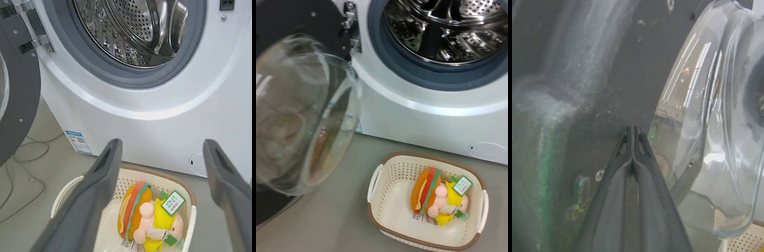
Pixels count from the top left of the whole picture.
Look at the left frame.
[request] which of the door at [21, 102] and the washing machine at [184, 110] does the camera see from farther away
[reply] the door
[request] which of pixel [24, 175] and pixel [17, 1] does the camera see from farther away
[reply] pixel [24, 175]
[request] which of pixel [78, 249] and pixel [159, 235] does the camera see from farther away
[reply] pixel [159, 235]
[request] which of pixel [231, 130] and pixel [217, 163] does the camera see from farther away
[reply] pixel [231, 130]
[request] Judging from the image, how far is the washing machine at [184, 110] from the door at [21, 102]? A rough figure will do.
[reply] 384 mm
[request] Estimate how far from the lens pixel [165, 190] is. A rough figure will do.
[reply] 496 mm
